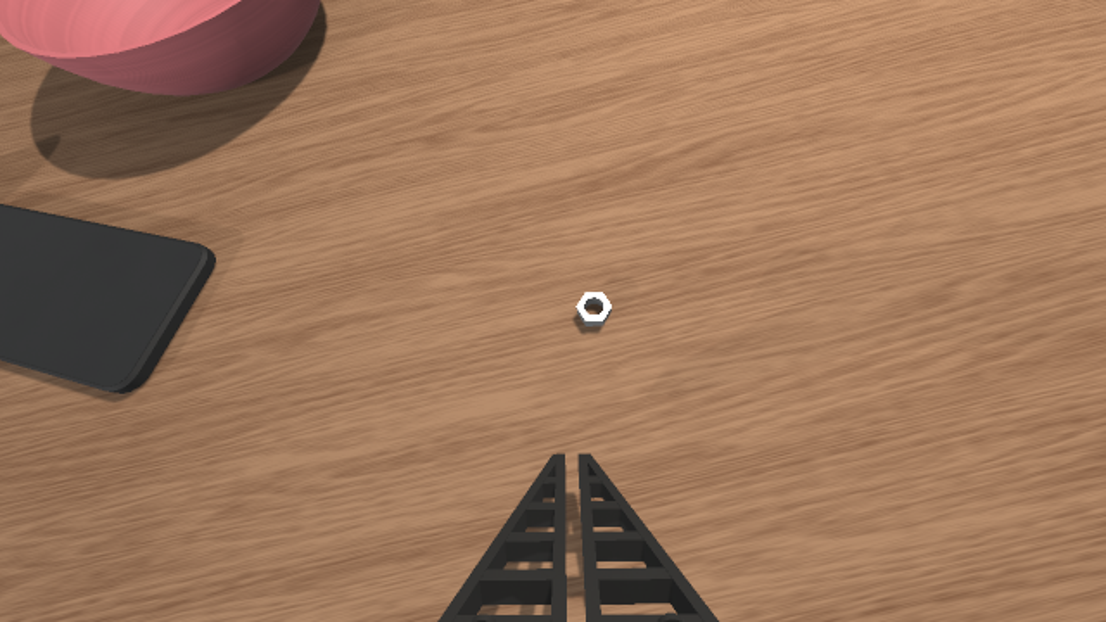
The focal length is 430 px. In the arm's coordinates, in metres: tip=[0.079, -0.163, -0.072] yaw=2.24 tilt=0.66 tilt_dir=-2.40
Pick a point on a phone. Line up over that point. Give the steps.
Phone: at (92, 296)
Spot straight below the gripper: (574, 463)
Offset right in the picture ≈ -0.229 m
Offset up in the picture ≈ 0.079 m
Picture right, in the arm's axes = (cos(yaw), sin(yaw)) = (cos(2.24), sin(2.24)) = (-0.620, 0.784)
Picture up, in the arm's axes = (-sin(yaw), cos(yaw)) = (-0.784, -0.620)
Move = offset right · picture right + offset up · picture up = -0.229 · (-0.620, 0.784) + 0.079 · (-0.784, -0.620) = (0.080, -0.229) m
New position = tip + move = (0.079, -0.163) + (0.080, -0.229) = (0.159, -0.392) m
Distance to move = √(0.080² + (-0.229)²) = 0.243 m
Lined up already (within 0.02 m)? 0.243 ≥ 0.02, so no
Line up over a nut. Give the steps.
Nut: at (593, 299)
Spot straight below the gripper: (574, 463)
Offset right in the picture ≈ 0.010 m
Offset up in the picture ≈ 0.066 m
Picture right, in the arm's axes = (cos(yaw), sin(yaw)) = (cos(2.24), sin(2.24)) = (-0.620, 0.784)
Picture up, in the arm's axes = (-sin(yaw), cos(yaw)) = (-0.784, -0.620)
Move = offset right · picture right + offset up · picture up = 0.010 · (-0.620, 0.784) + 0.066 · (-0.784, -0.620) = (-0.058, -0.033) m
New position = tip + move = (0.079, -0.163) + (-0.058, -0.033) = (0.021, -0.196) m
Distance to move = √((-0.058)² + (-0.033)²) = 0.067 m
Lined up already (within 0.02 m)? 0.067 ≥ 0.02, so no
